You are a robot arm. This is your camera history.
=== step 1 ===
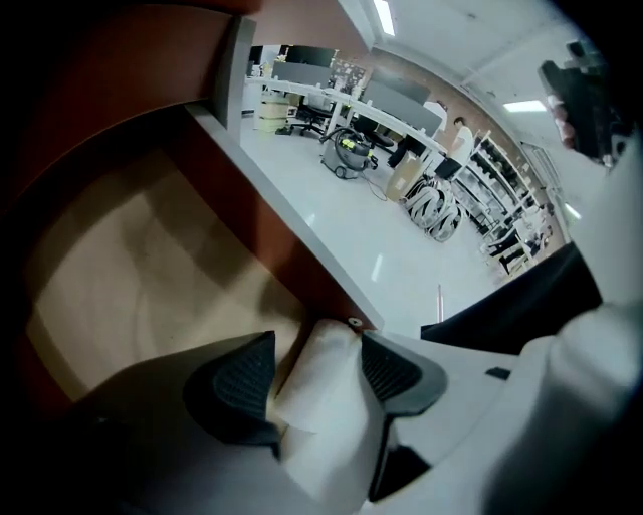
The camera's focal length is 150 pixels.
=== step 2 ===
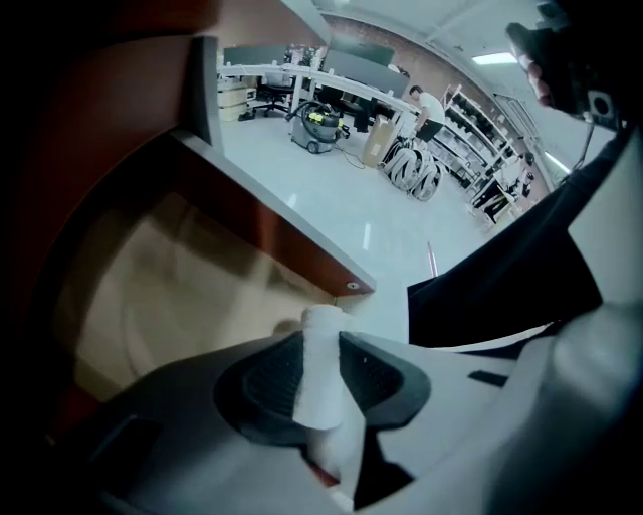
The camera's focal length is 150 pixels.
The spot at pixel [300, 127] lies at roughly 123 cm from the camera.
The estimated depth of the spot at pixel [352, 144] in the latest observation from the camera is 178 cm.
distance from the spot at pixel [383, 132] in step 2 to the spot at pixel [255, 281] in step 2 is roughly 182 cm
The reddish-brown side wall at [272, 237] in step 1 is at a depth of 9 cm.
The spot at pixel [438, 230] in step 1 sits 142 cm from the camera.
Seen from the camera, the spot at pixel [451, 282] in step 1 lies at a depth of 120 cm.
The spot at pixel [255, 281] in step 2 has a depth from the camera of 13 cm.
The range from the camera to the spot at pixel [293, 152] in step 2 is 132 cm.
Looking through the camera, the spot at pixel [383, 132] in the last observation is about 120 cm away.
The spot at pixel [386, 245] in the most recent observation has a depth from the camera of 104 cm.
